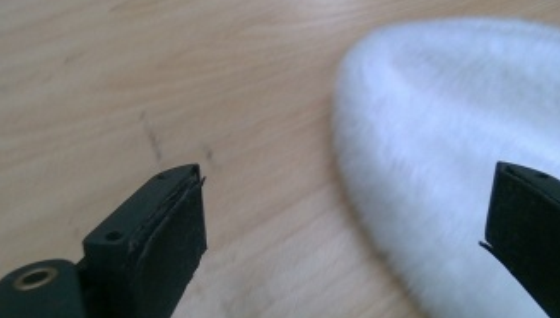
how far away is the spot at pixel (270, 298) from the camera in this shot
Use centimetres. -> approx. 14.5 cm
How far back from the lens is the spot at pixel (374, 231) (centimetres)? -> approx. 15.6 cm
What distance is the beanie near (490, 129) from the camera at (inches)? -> approx. 7.0 in
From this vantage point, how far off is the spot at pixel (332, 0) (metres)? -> approx. 0.224 m
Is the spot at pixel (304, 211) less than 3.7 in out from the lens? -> no
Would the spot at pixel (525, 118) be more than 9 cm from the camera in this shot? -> yes
